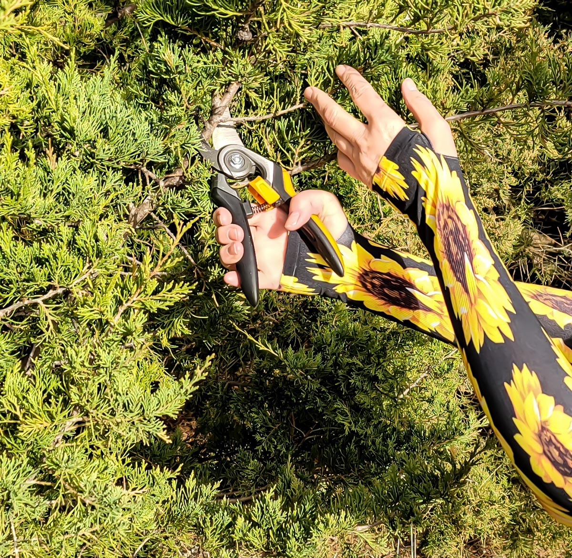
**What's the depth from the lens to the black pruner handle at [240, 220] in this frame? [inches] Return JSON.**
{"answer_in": 35.4}

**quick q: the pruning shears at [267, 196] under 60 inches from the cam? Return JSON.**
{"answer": true}

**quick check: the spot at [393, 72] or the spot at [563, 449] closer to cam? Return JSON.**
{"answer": "spot at [563, 449]"}

